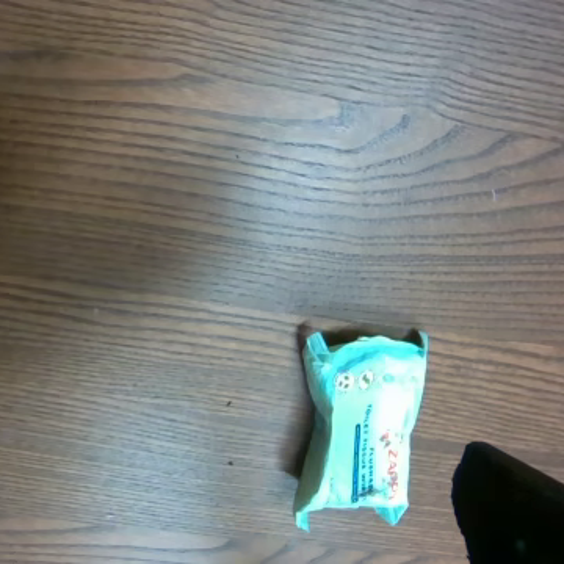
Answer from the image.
The gap from the gripper tips to the teal packet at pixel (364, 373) is around 21.0 cm.
